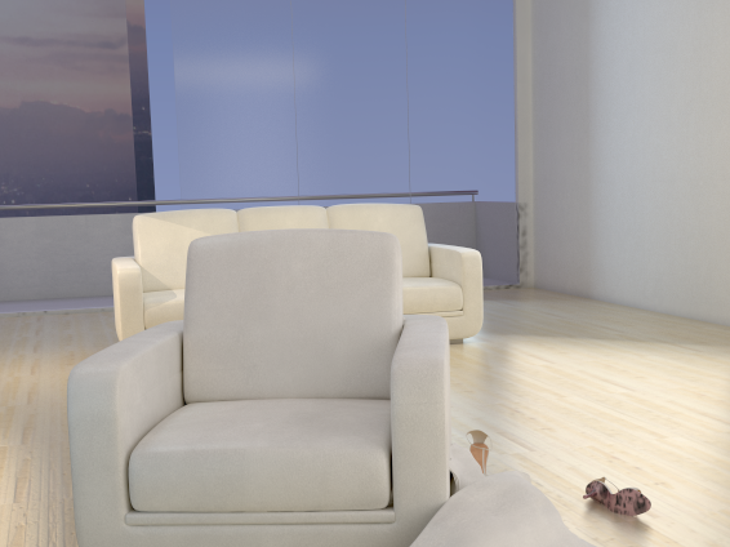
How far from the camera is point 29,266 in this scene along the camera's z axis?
34.0 feet

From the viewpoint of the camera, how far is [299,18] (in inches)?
384

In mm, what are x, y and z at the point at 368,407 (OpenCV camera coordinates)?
(9, 362, 3090)

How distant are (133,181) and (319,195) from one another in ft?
23.4

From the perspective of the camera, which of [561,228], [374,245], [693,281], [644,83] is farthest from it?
[561,228]

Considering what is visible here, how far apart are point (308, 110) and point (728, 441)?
626 centimetres

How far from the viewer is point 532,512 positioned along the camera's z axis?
2.72m

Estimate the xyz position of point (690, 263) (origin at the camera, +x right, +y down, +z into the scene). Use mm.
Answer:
(2228, -66, 7789)

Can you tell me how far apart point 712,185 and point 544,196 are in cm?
269

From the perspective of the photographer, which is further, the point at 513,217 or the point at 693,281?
the point at 513,217

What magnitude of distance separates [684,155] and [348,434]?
222 inches

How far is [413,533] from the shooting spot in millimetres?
2698

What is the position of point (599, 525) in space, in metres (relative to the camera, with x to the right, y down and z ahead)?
(0.67, 0.72, 3.22)

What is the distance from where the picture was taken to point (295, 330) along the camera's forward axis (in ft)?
10.7

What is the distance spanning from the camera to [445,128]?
33.3 feet

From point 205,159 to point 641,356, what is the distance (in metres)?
4.64

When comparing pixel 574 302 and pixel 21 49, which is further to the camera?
pixel 21 49

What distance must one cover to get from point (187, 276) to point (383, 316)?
0.59 m

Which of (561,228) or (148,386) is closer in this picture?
(148,386)

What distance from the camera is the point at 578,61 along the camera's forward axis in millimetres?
9344

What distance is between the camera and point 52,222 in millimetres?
10399

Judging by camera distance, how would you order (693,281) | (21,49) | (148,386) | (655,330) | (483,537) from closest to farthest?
(483,537) < (148,386) < (655,330) < (693,281) < (21,49)

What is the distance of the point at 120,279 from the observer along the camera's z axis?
21.0 feet
